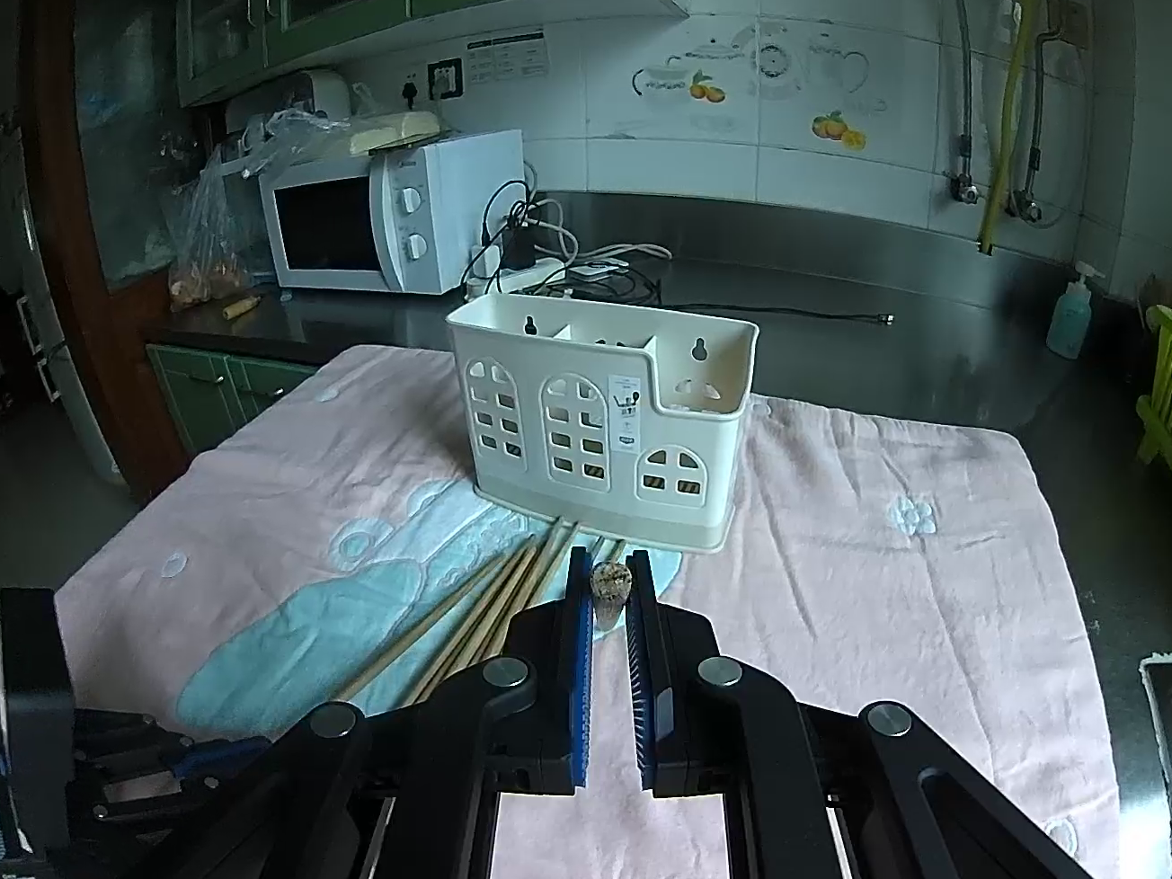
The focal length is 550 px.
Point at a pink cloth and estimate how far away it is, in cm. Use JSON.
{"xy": [960, 625], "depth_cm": 28.8}
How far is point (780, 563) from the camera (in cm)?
35.2
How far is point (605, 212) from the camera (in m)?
1.035
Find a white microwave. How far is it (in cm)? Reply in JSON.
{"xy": [395, 219], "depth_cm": 77.8}
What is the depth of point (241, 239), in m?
1.001
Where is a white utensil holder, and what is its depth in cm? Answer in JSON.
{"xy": [605, 413], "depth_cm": 33.2}
